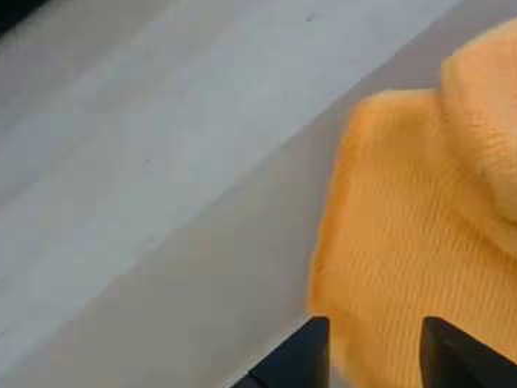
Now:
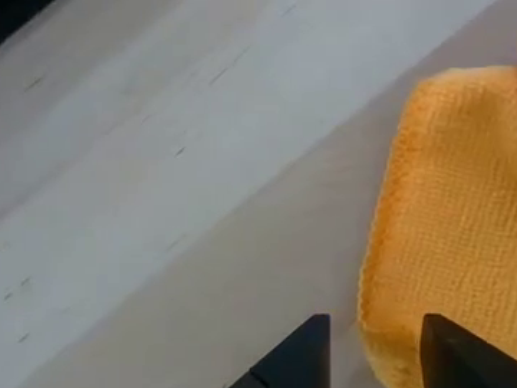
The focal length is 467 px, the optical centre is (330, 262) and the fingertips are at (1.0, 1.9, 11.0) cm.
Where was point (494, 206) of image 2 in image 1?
[422, 206]
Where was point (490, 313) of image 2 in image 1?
[421, 298]
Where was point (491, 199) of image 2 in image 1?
[419, 200]
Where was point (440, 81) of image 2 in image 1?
[376, 100]
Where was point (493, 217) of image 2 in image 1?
[421, 216]
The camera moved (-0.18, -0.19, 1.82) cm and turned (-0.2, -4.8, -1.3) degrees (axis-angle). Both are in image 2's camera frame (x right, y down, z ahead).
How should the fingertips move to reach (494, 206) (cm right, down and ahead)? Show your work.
Match in image 1: (422, 206)
Lens distortion: small
Corrected for the turn = (422, 206) rotated by (0.2, 4.8, 1.3) degrees = (465, 206)
Parallax in x = 465 - 494 = -29 px
Pixels from centre = 465 - 330 = 135 px
Depth = (focal length · move right - pixels from centre · move ahead) / parallax = (467 · (-0.18) - 135 · 1.82) / (-29) = (-84.06 - 245.7) / (-29) = -329.76 / (-29) = 11.4 cm
Right of the camera = (x - centre x) · depth / focal length = (494 - 330) · 11.4 / 467 = 4.0 cm
Down from the camera = (y - centre y) · depth / focal length = (206 - 262) · 11.4 / 467 = -1.4 cm
From the fingertips = (right, down, depth) - fingertips = (4.0, -1.4, 11.4) - (1.0, 1.9, 11.0) = (3.0, -3.3, 0.4) cm
Is that point where the fingertips would close? no
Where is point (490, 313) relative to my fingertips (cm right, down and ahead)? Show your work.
Match in image 1: (421, 298)
Lens distortion: small
Corrected for the turn = (421, 298) rotated by (0.2, 4.8, 1.3) degrees = (461, 300)
Parallax in x = 461 - 490 = -29 px
Pixels from centre = 461 - 330 = 131 px
Depth = (focal length · move right - pixels from centre · move ahead) / parallax = (467 · (-0.18) - 131 · 1.82) / (-29) = (-84.06 - 238.42) / (-29) = -322.48 / (-29) = 11.1 cm
Right of the camera = (x - centre x) · depth / focal length = (490 - 330) · 11.1 / 467 = 3.8 cm
Down from the camera = (y - centre y) · depth / focal length = (313 - 262) · 11.1 / 467 = 1.2 cm
From the fingertips = (right, down, depth) - fingertips = (3.8, 1.2, 11.1) - (1.0, 1.9, 11.0) = (2.8, -0.7, 0.1) cm
Is that point where the fingertips would close? maybe
